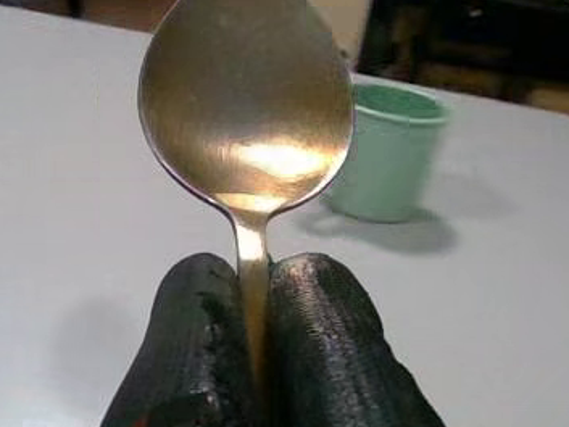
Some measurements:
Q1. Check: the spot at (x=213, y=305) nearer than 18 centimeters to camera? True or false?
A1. True

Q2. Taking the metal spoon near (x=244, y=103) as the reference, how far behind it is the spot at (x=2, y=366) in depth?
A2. 14.8 centimeters

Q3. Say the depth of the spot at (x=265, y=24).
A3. 13.2 centimeters

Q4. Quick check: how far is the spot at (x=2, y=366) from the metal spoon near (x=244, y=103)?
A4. 20.9 centimeters

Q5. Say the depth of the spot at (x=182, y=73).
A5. 12.6 centimeters

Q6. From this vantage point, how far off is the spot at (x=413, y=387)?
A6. 7.1 centimeters

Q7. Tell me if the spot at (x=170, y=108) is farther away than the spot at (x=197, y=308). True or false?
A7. True

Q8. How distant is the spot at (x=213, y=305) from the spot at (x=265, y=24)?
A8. 7.3 centimeters

